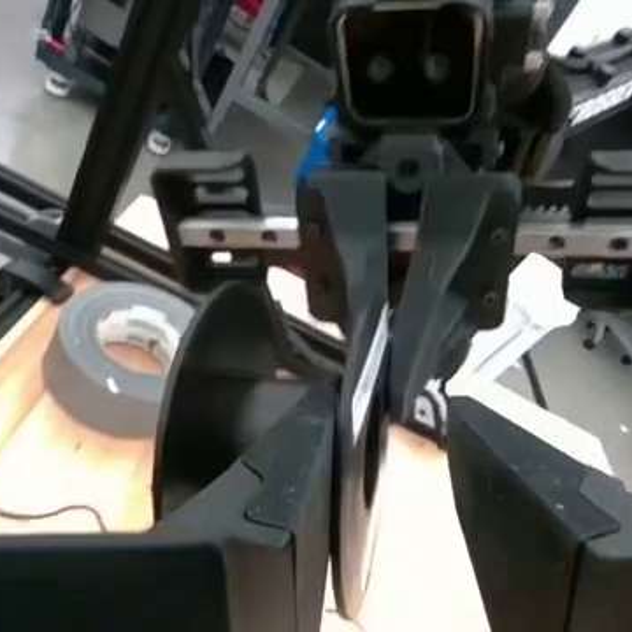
(1) How far across, left or right, is the grey tape roll @ (122, 313) from the jaws (millimeters)?
Solution: 202 mm to the left
(2) Distance the end effector must still advance to draw level with the grey tape roll @ (122, 313) (millimeters)?
Solution: about 366 mm
